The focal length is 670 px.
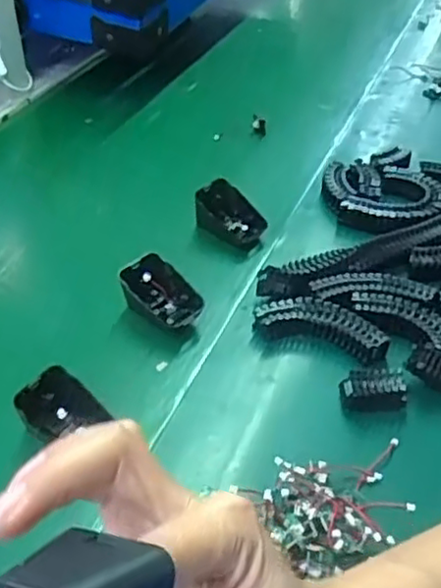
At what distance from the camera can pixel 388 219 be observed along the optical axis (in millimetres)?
620

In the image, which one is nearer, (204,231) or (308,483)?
(308,483)

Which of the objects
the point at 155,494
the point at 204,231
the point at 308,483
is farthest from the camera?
the point at 204,231

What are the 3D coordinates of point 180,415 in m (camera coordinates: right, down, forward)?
(-0.029, 0.087, 0.483)

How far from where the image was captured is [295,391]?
0.499m

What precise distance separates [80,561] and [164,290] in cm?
37.7

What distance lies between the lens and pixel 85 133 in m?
0.906

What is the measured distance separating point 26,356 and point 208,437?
34.5 cm

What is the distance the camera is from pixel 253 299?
56.2cm

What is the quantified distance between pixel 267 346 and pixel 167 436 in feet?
0.409

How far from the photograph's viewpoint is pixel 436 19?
110.7cm

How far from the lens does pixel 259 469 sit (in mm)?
448

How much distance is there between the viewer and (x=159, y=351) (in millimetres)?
543

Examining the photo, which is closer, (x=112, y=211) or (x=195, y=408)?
(x=195, y=408)

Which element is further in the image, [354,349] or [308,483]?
[354,349]

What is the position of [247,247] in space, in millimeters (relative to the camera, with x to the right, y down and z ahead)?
(26, -45, 646)

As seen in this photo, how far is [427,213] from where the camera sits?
629 millimetres

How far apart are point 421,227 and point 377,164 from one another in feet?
0.367

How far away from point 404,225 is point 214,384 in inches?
9.50

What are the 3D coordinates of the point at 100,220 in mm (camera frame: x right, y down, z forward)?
(-171, -106, 950)

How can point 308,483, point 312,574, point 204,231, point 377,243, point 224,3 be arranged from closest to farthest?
1. point 312,574
2. point 308,483
3. point 377,243
4. point 204,231
5. point 224,3

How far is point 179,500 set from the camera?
0.775 ft

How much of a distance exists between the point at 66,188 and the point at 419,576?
29.64 inches
